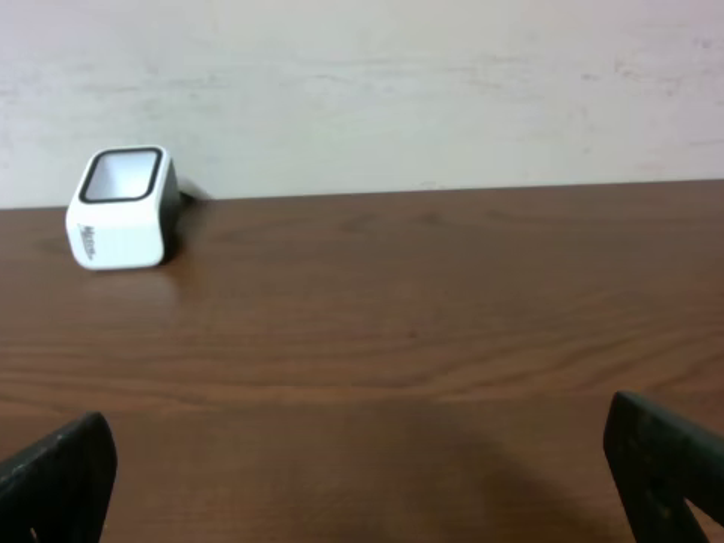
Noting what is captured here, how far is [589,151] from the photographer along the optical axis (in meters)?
0.597

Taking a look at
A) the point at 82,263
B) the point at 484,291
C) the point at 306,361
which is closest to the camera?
the point at 306,361

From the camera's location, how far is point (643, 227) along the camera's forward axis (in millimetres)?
522

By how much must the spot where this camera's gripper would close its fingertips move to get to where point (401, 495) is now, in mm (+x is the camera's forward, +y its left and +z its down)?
(170, -25, 87)

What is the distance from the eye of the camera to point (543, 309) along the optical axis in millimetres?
402

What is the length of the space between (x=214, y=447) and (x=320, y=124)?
15.53 inches

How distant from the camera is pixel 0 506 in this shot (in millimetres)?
65

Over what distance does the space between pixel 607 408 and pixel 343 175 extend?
0.397 metres

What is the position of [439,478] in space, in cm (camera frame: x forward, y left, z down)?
(27.3, -4.3, 11.5)

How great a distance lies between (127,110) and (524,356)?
501 mm

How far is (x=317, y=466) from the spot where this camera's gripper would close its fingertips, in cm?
20.3

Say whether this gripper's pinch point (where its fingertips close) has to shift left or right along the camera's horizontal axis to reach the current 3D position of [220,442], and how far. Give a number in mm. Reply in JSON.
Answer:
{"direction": "left", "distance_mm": 83}

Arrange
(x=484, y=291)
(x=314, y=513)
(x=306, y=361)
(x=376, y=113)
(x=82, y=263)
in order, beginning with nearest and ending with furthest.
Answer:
(x=314, y=513) < (x=306, y=361) < (x=484, y=291) < (x=82, y=263) < (x=376, y=113)

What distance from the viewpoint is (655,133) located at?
23.14 inches

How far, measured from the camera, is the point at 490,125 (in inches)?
22.72

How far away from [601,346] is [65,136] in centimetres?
60.6

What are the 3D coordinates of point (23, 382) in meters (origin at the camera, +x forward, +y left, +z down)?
(0.343, 0.245, 0.080)

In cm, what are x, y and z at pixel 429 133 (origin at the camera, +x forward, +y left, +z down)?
(58.0, -7.9, -16.3)

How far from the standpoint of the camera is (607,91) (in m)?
0.561

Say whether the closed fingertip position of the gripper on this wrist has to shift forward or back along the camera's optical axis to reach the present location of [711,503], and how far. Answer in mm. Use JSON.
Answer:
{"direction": "back", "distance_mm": 24}

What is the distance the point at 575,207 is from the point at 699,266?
14.6cm

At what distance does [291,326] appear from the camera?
1.288 feet

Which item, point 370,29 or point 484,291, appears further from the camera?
point 370,29

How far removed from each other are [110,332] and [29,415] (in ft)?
0.292

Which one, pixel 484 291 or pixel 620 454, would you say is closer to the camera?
pixel 620 454

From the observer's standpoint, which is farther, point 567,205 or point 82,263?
point 567,205

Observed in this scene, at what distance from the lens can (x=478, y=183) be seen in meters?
0.614
